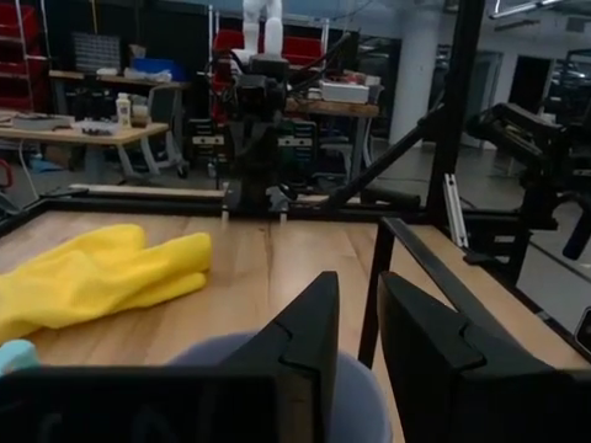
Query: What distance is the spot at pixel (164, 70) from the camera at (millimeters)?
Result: I'd estimate 4190 mm.
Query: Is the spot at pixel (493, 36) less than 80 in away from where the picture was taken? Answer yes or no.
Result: no
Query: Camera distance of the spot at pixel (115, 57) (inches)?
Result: I'd say 161.9 in.
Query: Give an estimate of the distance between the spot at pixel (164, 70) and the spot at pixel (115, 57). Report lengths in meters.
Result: About 0.469 m apart.
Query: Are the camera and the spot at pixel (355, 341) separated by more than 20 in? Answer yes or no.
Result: no
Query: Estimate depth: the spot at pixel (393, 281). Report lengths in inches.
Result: The camera is 3.8 in from the spot at pixel (393, 281).
